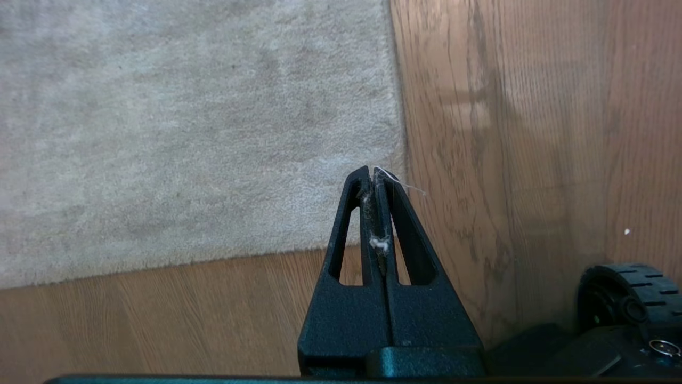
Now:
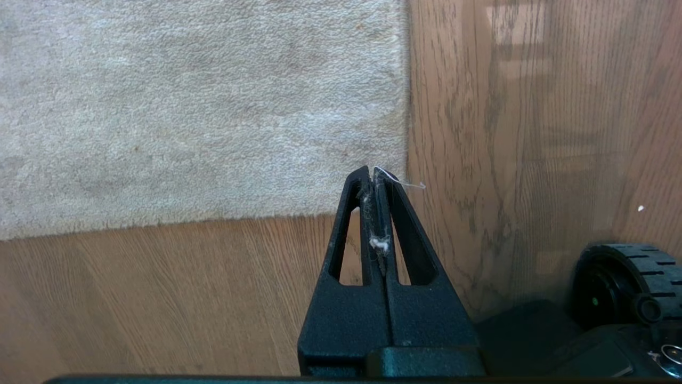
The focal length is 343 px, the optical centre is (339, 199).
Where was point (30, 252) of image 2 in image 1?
[76, 293]
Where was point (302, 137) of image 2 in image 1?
[317, 179]
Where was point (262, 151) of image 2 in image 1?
[284, 192]
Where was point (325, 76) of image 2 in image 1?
[335, 127]
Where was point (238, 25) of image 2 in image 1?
[266, 92]
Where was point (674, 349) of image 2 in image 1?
[662, 343]
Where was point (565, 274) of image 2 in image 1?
[568, 299]
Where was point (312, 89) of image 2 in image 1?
[325, 138]
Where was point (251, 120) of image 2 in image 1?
[275, 166]
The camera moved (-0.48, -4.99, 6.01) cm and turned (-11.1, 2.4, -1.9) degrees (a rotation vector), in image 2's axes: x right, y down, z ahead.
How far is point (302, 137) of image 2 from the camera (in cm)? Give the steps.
Match in image 1: (317, 179)
Lens distortion: small
With the camera's turn undone = (317, 179) rotated by (11.1, -2.4, 1.9) degrees = (303, 109)
Parallax in y = 109 − 137 = -28 px
Pixels from centre = 109 − 199 = -90 px
Depth = (focal length × move down − pixels from centre × move ahead) ÷ parallax = (343 × (-4.99) − (-90) × 6.01) ÷ (-28) = (-1711.57 − (-540.9)) ÷ (-28) = -1170.67 ÷ (-28) = 41.8 cm
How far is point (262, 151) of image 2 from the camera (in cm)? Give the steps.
Match in image 1: (284, 192)
Lens distortion: small
With the camera's turn undone = (284, 192) rotated by (11.1, -2.4, 1.9) degrees = (269, 122)
Parallax in y = 122 − 151 = -29 px
Pixels from centre = 122 − 199 = -77 px
Depth = (focal length × move down − pixels from centre × move ahead) ÷ parallax = (343 × (-4.99) − (-77) × 6.01) ÷ (-29) = (-1711.57 − (-462.77)) ÷ (-29) = -1248.8 ÷ (-29) = 43.1 cm
